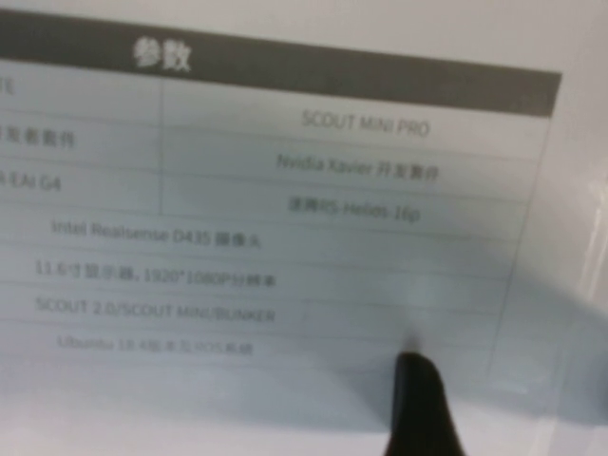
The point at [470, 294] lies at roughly 0.112 metres from the camera.
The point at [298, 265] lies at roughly 0.106 metres from the camera.
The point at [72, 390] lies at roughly 0.113 metres from the camera.
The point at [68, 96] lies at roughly 0.093 metres from the camera.
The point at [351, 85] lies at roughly 0.095 metres from the camera.
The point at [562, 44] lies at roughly 0.095 metres from the camera.
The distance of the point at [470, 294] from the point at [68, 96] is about 0.080 metres.
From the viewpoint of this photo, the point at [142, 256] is 0.103 metres away.
